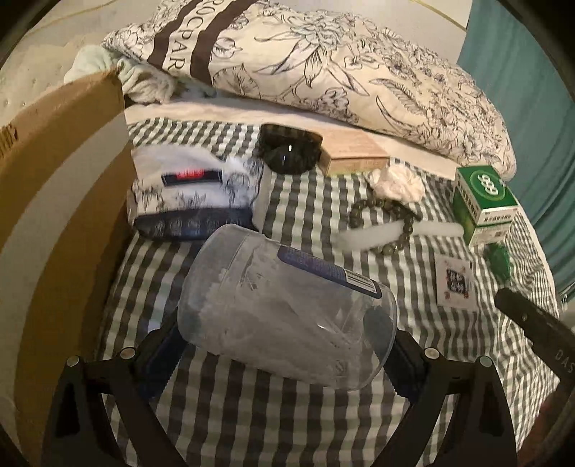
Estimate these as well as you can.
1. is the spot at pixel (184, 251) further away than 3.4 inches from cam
yes
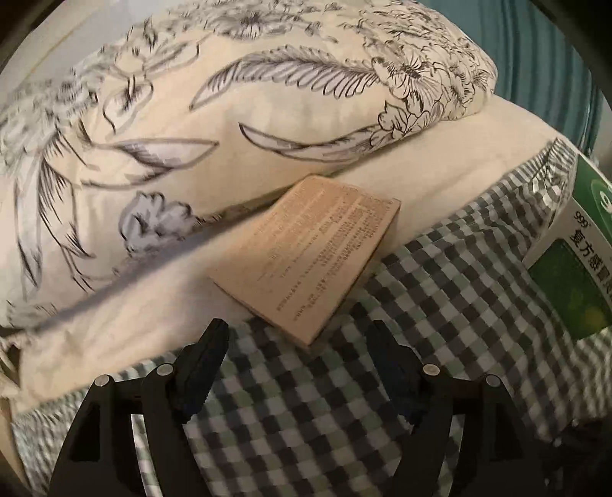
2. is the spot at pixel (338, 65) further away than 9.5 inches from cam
no
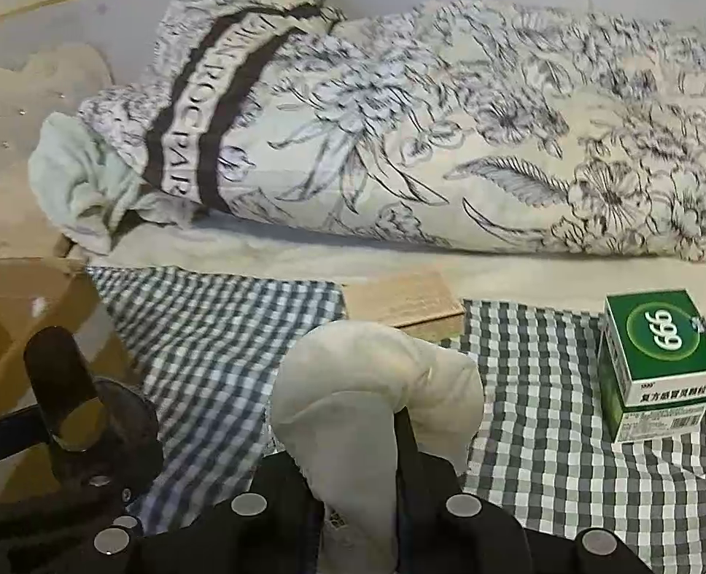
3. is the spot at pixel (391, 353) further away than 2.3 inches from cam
yes
